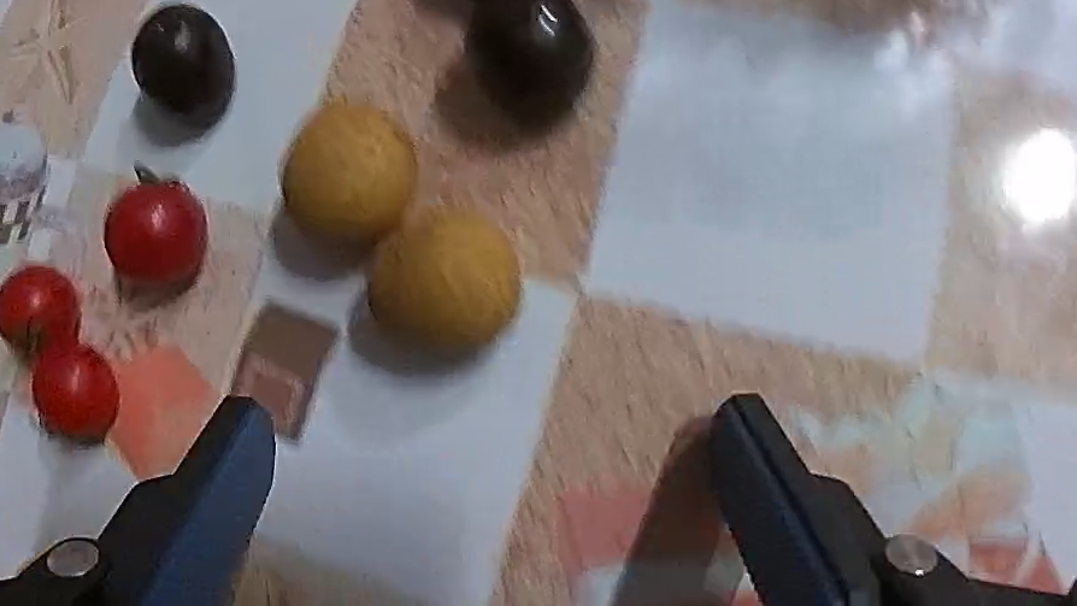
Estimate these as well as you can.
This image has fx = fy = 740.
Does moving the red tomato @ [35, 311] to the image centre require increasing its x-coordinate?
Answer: yes
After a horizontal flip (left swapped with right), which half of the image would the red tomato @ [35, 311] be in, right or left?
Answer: right
